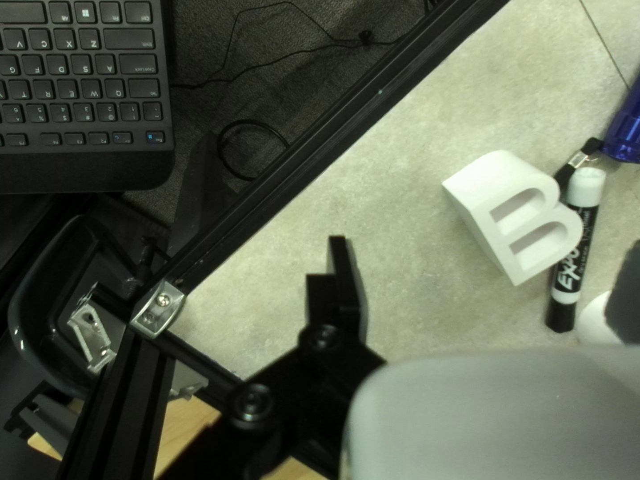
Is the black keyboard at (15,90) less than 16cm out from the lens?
no
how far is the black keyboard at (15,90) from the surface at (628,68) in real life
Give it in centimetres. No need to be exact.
I get 44cm.
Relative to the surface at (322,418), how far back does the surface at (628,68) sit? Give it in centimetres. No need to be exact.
17cm behind.
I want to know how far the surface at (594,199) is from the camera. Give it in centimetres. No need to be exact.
It's roughly 29cm from the lens.
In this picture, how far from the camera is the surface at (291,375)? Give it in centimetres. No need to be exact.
10cm, roughly.
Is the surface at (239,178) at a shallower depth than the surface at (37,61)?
no
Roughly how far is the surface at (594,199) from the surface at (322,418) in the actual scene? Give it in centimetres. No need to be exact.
I'd say 25cm.
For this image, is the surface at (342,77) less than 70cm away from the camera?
no
